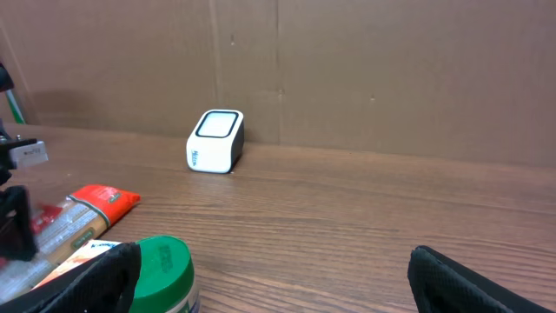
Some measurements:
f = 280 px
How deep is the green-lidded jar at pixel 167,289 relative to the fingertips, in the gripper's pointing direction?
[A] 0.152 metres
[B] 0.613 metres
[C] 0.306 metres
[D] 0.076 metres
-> D
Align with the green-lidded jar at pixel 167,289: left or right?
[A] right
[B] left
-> B
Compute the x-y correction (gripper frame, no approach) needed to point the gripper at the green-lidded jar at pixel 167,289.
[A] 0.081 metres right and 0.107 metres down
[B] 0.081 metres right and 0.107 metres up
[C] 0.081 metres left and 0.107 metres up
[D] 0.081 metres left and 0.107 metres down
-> D
